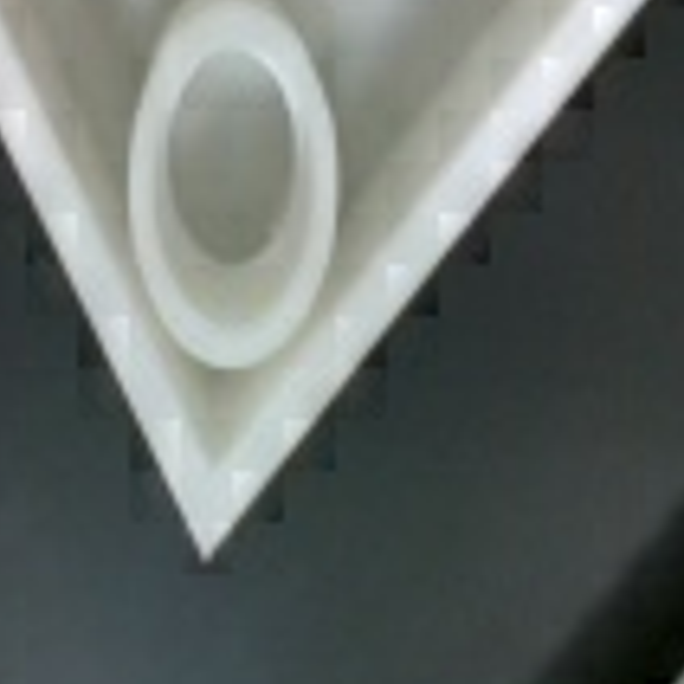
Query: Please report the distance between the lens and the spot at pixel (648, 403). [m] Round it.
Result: 0.20 meters
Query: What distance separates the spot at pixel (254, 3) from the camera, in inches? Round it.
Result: 6 inches
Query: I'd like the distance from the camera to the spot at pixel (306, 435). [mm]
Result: 193 millimeters
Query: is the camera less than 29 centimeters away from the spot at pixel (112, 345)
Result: Yes
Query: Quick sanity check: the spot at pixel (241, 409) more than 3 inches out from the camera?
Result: Yes
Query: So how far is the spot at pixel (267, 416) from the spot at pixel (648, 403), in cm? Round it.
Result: 8 centimeters
